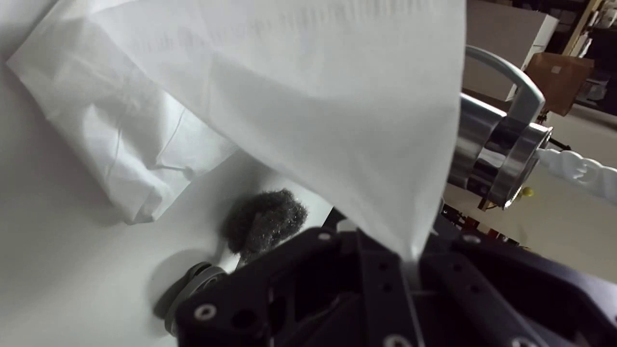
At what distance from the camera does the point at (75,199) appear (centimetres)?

26 cm

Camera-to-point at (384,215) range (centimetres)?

12 cm

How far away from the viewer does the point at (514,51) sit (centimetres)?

219 cm

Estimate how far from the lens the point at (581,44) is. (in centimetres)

234 cm

